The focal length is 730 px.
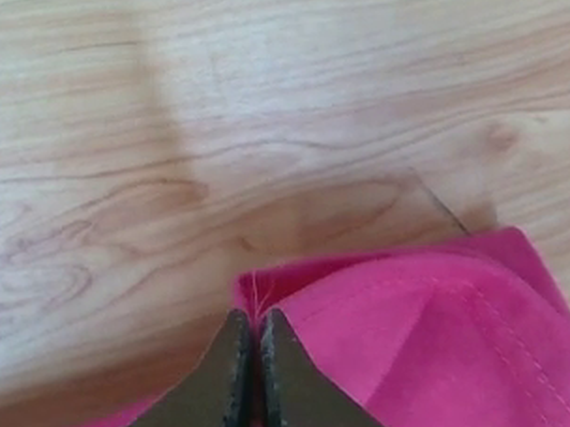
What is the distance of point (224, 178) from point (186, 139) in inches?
0.55

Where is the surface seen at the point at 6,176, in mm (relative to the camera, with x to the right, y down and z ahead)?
(-67, -9, 172)

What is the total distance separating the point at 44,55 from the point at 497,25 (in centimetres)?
11.2

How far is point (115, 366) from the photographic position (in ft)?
0.636

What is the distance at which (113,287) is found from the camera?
187 millimetres

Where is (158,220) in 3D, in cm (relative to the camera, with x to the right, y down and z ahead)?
(-3.2, 0.2, 18.4)

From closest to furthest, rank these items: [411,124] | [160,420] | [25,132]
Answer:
[160,420] → [25,132] → [411,124]

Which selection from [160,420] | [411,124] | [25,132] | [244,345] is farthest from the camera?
[411,124]

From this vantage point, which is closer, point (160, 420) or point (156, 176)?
point (160, 420)

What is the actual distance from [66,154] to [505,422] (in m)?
0.129

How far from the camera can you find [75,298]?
0.609 ft

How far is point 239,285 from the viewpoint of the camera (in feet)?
0.637

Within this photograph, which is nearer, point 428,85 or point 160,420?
point 160,420

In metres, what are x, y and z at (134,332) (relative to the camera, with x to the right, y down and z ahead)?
(-0.040, 0.032, 0.192)

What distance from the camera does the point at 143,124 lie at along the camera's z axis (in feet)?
0.576

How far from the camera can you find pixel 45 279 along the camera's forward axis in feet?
0.599

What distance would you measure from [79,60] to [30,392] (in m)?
0.089

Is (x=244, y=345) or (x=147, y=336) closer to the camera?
(x=244, y=345)

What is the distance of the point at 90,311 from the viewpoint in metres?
0.188

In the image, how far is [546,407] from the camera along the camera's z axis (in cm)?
18.2

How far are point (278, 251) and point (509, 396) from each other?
0.070 meters

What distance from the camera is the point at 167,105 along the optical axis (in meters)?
0.176

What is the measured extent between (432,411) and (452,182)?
61mm
